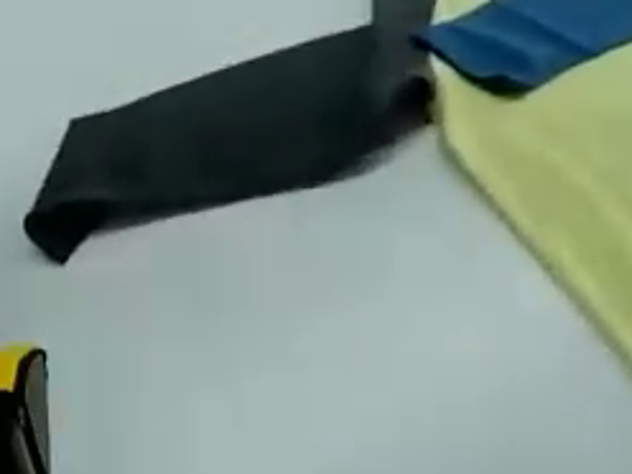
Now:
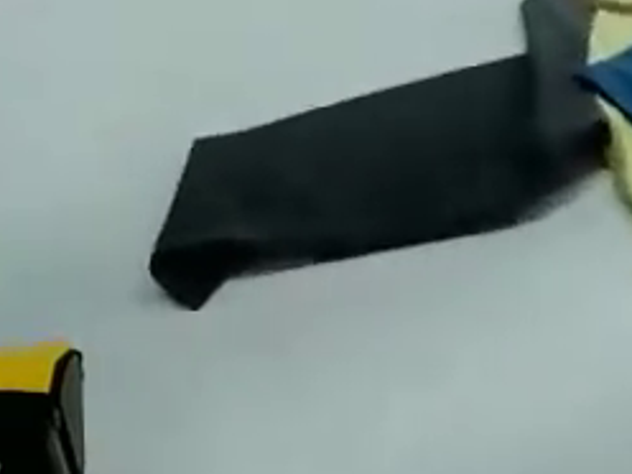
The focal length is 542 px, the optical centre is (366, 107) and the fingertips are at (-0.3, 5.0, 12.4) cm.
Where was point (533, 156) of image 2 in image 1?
[363, 116]
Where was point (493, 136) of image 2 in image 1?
[330, 98]
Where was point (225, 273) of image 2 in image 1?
[89, 229]
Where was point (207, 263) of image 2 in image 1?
[74, 221]
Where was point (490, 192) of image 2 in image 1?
[321, 149]
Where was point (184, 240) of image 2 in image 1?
[55, 204]
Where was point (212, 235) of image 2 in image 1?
[79, 198]
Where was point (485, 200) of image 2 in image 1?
[316, 157]
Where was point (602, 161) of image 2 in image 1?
[425, 117]
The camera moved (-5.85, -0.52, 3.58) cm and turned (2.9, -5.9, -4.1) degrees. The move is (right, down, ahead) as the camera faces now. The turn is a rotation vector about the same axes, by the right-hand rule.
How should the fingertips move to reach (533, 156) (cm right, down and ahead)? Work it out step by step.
Same point in image 1: (363, 116)
Lens distortion: small
Without the rotation = (363, 116) rotated by (-2.9, 5.9, 4.1) degrees = (417, 145)
Disparity in x = 417 − 533 = -116 px
Pixels from centre = 417 − 366 = 51 px
Depth = (focal length × move right − pixels from centre × move ahead) / disparity = (542 × (-5.85) − 51 × 3.58) / (-116) = (-3170.7 − 182.58) / (-116) = -3353.28 / (-116) = 28.9 cm
Right of the camera ≈ 9.3 cm
Down from the camera ≈ 2.7 cm
From the fingertips = (right, down, depth) − fingertips = (9.3, 2.7, 28.9) − (-0.3, 5.0, 12.4) = (9.6, -2.3, 16.5) cm
Would closing now pinch that exact spot? no
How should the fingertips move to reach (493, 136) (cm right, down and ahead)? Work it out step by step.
Same point in image 1: (330, 98)
Lens distortion: small
Without the rotation = (330, 98) rotated by (-2.9, 5.9, 4.1) degrees = (386, 125)
Disparity in x = 386 − 493 = -107 px
Pixels from centre = 386 − 366 = 20 px
Depth = (focal length × move right − pixels from centre × move ahead) / disparity = (542 × (-5.85) − 20 × 3.58) / (-107) = (-3170.7 − 71.6) / (-107) = -3242.3 / (-107) = 30.3 cm
Right of the camera = (x − centre x) × depth / focal length = (493 − 366) × 30.3 / 542 = 7.1 cm
Down from the camera = (y − centre y) × depth / focal length = (136 − 107) × 30.3 / 542 = 1.6 cm
From the fingertips = (right, down, depth) − fingertips = (7.1, 1.6, 30.3) − (-0.3, 5.0, 12.4) = (7.4, -3.4, 17.9) cm
Would closing now pinch that exact spot? no
